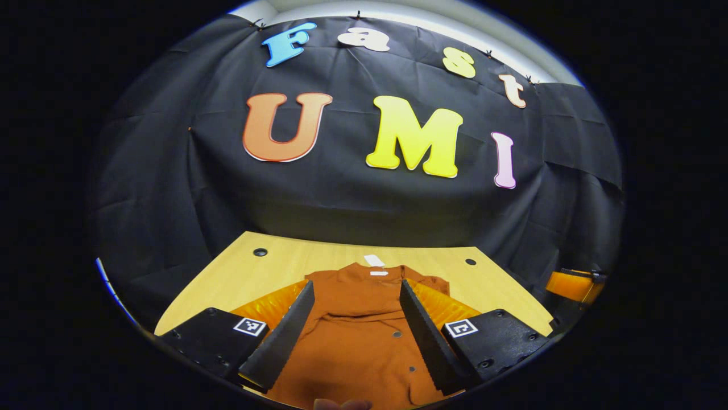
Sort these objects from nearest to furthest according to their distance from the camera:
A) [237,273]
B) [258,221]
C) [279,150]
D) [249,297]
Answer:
[249,297] < [237,273] < [279,150] < [258,221]

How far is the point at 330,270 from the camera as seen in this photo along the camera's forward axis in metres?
0.529

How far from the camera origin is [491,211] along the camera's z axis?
696 mm

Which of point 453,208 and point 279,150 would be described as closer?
point 279,150

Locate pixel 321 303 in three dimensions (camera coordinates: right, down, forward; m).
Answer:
(-0.096, 0.257, 0.373)

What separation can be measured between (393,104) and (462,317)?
0.681 meters

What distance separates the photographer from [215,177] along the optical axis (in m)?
0.549

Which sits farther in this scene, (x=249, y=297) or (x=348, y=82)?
(x=348, y=82)

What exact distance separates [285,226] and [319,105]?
537 millimetres

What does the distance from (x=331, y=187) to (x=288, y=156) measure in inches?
7.63

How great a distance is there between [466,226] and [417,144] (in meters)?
0.456

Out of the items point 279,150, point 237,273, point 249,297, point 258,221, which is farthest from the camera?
point 258,221

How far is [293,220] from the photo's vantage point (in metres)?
0.662

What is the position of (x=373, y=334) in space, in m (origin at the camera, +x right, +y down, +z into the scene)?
(0.026, 0.314, 0.309)

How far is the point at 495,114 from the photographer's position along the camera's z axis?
542mm

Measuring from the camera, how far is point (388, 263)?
62.1 centimetres

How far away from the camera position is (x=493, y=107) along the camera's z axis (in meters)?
0.531

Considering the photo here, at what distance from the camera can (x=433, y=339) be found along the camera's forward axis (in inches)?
2.49

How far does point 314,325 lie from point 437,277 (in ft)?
1.389

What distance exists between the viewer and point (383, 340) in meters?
0.291

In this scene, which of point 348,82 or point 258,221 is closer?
point 348,82

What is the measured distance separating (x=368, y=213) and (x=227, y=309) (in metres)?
0.573

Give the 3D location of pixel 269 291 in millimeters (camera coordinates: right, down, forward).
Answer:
(-246, 253, 396)
